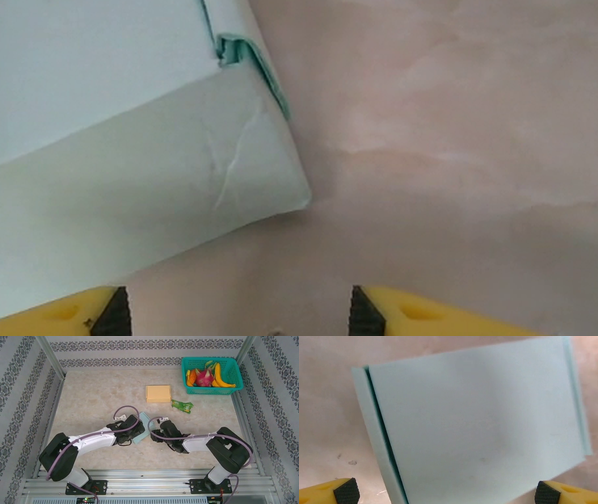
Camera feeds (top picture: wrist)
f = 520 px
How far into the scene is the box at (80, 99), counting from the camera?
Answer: 93 mm
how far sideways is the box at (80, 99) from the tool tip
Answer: 29 mm left
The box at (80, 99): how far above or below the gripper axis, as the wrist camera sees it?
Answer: 35 mm up
